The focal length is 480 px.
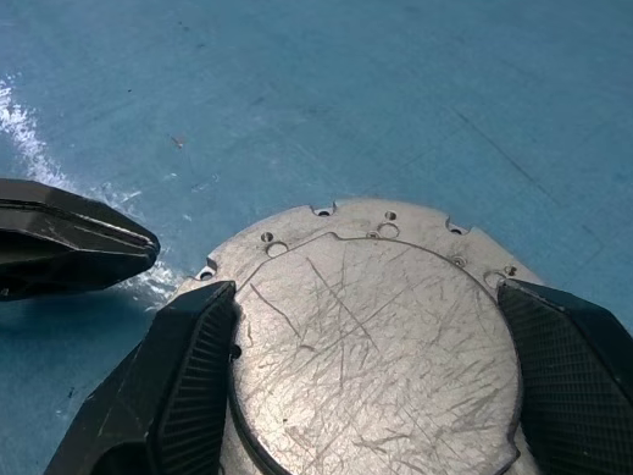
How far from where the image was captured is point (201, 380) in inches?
3.12

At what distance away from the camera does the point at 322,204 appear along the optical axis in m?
0.172

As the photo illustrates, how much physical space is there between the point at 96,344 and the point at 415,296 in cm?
9.1

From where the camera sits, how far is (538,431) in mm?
83

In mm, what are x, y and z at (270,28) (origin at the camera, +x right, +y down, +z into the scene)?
(-23, -106, 244)

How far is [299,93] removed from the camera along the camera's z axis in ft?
0.693

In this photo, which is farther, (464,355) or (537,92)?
(537,92)

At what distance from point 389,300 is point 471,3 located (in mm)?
218

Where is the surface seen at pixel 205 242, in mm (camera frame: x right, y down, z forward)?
(-37, 2, 160)

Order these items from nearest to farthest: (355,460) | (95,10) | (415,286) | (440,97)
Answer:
(355,460), (415,286), (440,97), (95,10)

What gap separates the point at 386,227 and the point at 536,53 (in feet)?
0.540

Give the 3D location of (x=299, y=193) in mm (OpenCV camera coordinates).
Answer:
(-6, -16, 175)

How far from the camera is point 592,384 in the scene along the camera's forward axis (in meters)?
0.070

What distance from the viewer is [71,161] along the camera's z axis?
0.607 ft

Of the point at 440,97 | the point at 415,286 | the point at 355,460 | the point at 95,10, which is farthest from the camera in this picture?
the point at 95,10

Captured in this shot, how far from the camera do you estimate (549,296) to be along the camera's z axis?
8.8cm

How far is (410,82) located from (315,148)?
60 millimetres

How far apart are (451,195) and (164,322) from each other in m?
0.122

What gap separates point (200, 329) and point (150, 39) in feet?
0.670

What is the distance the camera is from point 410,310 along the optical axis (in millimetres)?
99

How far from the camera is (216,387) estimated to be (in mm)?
86

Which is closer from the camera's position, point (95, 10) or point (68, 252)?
point (68, 252)

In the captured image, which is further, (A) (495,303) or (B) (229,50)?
(B) (229,50)
